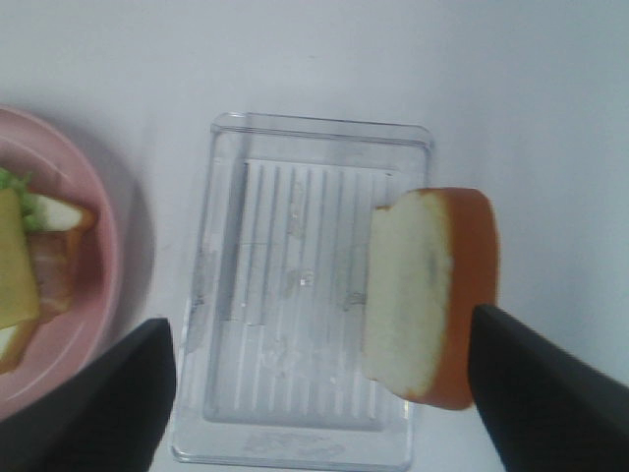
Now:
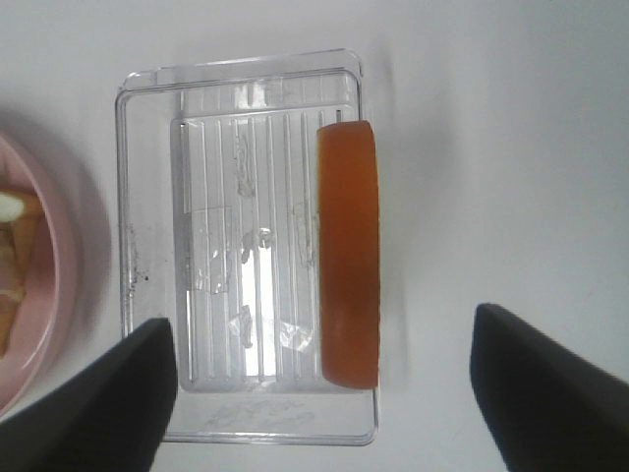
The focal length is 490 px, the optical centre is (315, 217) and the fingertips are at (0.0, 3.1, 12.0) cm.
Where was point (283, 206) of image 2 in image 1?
[329, 251]
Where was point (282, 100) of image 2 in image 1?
[346, 158]
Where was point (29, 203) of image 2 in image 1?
[86, 215]
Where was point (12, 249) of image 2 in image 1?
[65, 258]
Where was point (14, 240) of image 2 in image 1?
[66, 250]
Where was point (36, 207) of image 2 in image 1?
[90, 221]
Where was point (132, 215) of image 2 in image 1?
[204, 240]
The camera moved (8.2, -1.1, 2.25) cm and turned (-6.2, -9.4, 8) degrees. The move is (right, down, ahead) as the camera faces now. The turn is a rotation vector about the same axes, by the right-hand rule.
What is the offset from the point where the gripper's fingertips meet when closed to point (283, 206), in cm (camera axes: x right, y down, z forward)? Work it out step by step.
In image 1: (329, 251)
Lens distortion: small
Corrected for the turn = (329, 251) rotated by (6.2, 9.4, -8) degrees = (411, 190)
Parallax in x = 411 - 283 = 128 px
Pixels from centre = 411 - 315 = 96 px
Depth = (focal length · move right - pixels from centre · move ahead) / parallax = (490 · 8.2 - 96 · 2.25) / 128 = (4018 - 216) / 128 = 3802 / 128 = 29.7 cm
Right of the camera = (x - centre x) · depth / focal length = (283 - 315) · 29.7 / 490 = -1.9 cm
Down from the camera = (y - centre y) · depth / focal length = (206 - 217) · 29.7 / 490 = -0.7 cm
From the fingertips = (right, down, depth) - fingertips = (-1.9, -0.7, 29.7) - (0.0, 3.1, 12.0) = (-1.9, -3.8, 17.7) cm
If I closed now, would that point be between the fingertips? no
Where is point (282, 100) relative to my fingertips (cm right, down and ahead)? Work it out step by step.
In image 1: (346, 158)
Lens distortion: small
Corrected for the turn = (346, 158) rotated by (6.2, 9.4, -8) degrees = (417, 92)
Parallax in x = 417 - 282 = 135 px
Pixels from centre = 417 - 315 = 102 px
Depth = (focal length · move right - pixels from centre · move ahead) / parallax = (490 · 8.2 - 102 · 2.25) / 135 = (4018 - 229.5) / 135 = 3788.5 / 135 = 28.1 cm
Right of the camera = (x - centre x) · depth / focal length = (282 - 315) · 28.1 / 490 = -1.9 cm
Down from the camera = (y - centre y) · depth / focal length = (100 - 217) · 28.1 / 490 = -6.7 cm
From the fingertips = (right, down, depth) - fingertips = (-1.9, -6.7, 28.1) - (0.0, 3.1, 12.0) = (-1.9, -9.8, 16.1) cm
If I closed now, would that point be between the fingertips? no
